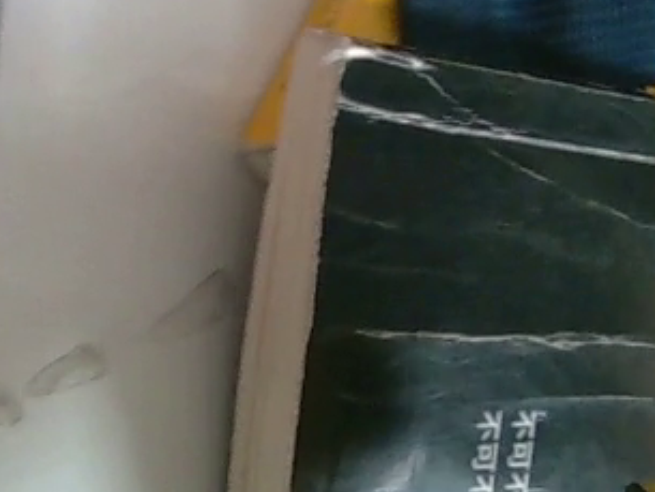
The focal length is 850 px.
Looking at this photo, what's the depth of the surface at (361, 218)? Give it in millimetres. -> 102
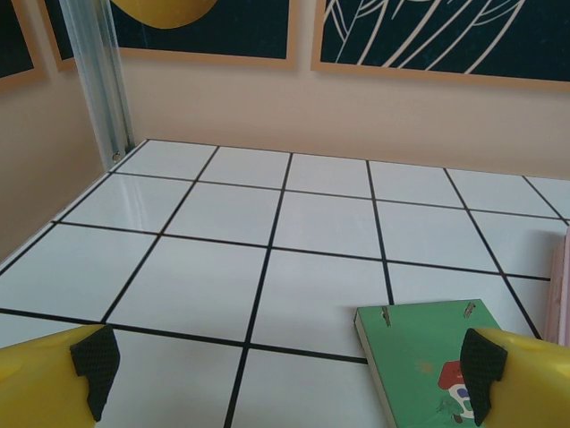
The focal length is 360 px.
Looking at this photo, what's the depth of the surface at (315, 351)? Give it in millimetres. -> 226
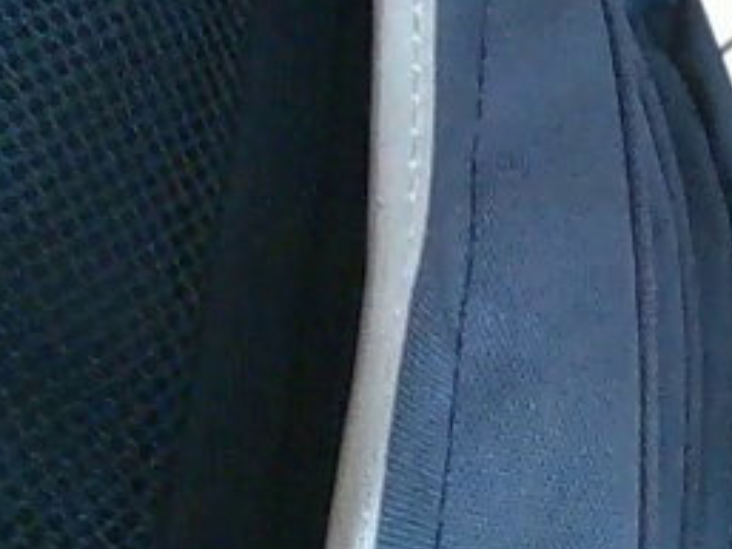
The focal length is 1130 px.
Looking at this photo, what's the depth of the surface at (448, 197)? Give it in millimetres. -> 124
